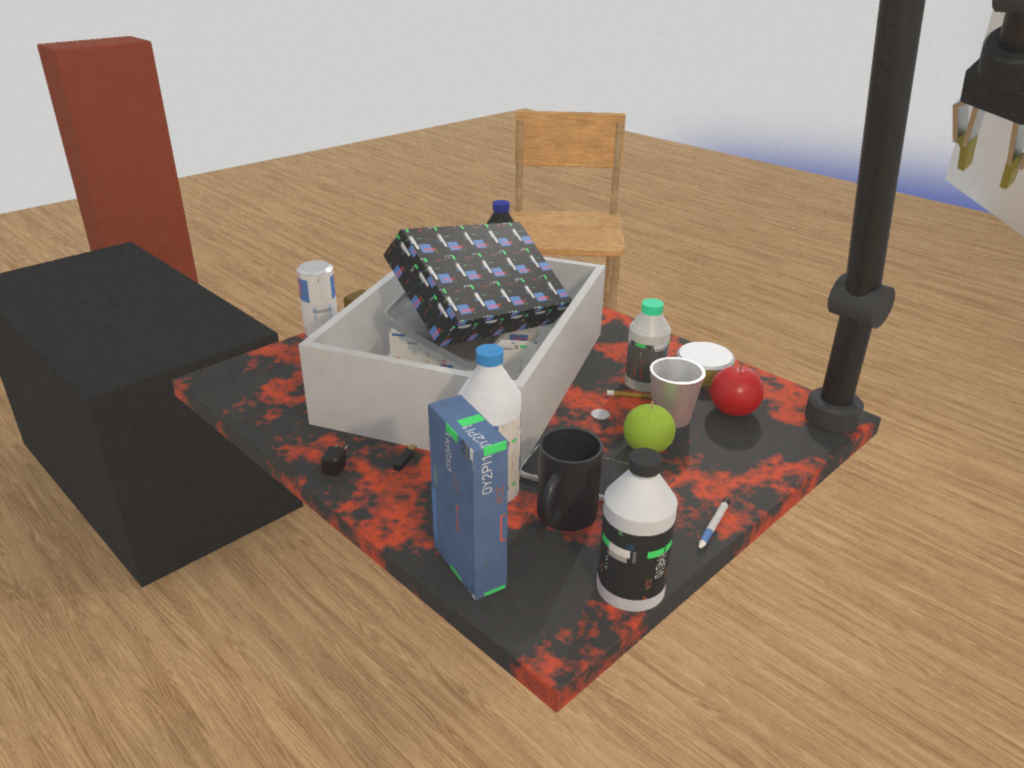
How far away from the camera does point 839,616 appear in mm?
2048

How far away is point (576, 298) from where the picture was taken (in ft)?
3.84

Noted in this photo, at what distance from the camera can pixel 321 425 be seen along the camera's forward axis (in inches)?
42.97

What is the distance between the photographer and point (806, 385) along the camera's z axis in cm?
303.9

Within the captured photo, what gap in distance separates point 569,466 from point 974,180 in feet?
16.94

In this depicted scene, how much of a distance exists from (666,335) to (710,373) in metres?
0.09

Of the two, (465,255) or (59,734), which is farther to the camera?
(59,734)

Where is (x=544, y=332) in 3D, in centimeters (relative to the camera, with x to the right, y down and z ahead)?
(5.3, -8.4, 133.5)

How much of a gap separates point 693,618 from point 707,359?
3.471 ft

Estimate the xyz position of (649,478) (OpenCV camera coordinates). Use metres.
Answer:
(0.127, 0.087, 0.757)

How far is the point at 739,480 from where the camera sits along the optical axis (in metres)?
1.00

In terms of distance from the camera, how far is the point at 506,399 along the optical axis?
2.927 feet

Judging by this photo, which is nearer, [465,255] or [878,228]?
[878,228]

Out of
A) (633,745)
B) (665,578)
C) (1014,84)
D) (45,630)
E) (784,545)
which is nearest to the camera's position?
(665,578)

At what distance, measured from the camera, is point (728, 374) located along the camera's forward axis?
3.617ft

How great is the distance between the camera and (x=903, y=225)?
4597mm

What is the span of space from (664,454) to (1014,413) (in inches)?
95.44
